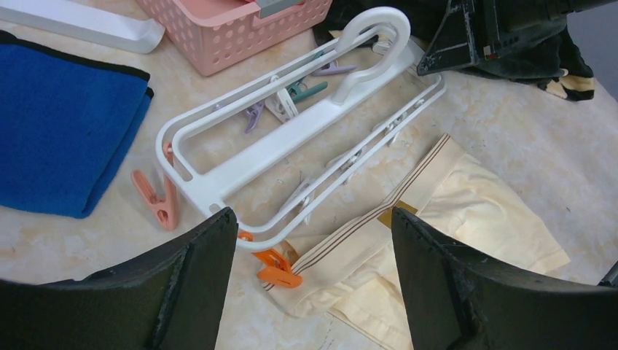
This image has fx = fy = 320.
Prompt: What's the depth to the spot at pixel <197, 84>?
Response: approximately 34.5 centimeters

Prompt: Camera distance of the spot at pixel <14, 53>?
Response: approximately 28.5 centimeters

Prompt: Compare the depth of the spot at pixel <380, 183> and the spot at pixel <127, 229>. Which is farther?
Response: the spot at pixel <380, 183>

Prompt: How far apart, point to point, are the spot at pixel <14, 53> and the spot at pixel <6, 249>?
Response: approximately 17.7 centimeters

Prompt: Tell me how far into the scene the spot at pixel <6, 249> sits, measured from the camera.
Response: approximately 24.4 centimeters

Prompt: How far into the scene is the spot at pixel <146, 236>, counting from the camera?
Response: approximately 27.4 centimeters

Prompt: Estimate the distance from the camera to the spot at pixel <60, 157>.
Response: approximately 26.2 centimeters

